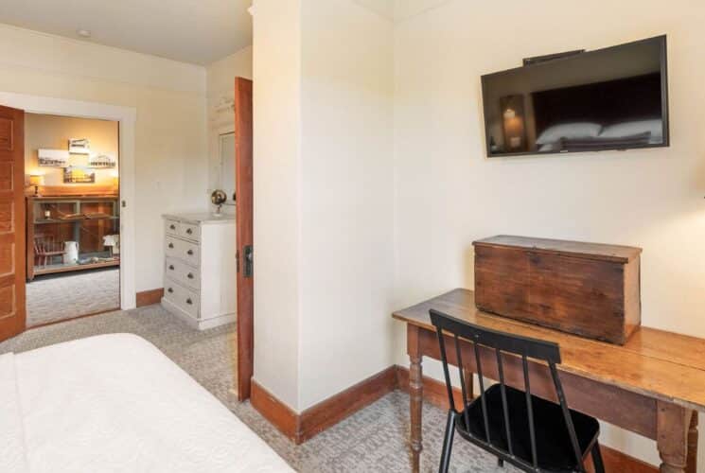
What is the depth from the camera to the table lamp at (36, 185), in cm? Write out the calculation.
Edge pixels: (37, 173), (37, 196)
Physical size across the line of sight ≈ 36.0 cm
Size in pixels = 196 − 173 = 23 px
Focal length ≈ 390 px
Distance from the camera = focal length × physical size ÷ size in pixels = 390 × 36.0 ÷ 23 = 610.4 cm
